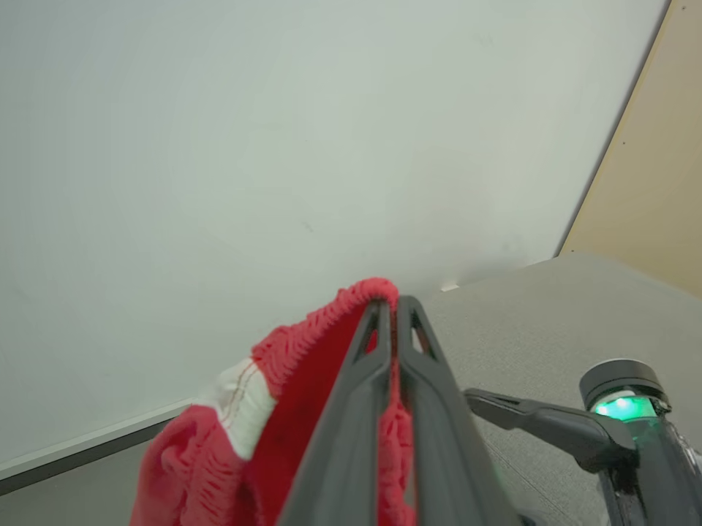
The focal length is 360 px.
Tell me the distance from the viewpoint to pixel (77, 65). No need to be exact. Roughly 45 cm.
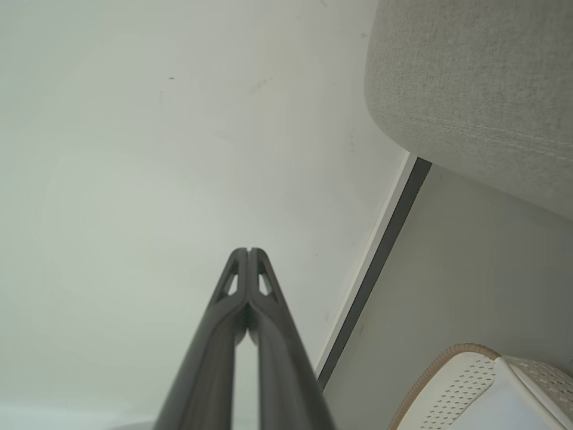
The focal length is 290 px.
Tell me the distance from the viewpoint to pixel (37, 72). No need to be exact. Roughly 50 cm.
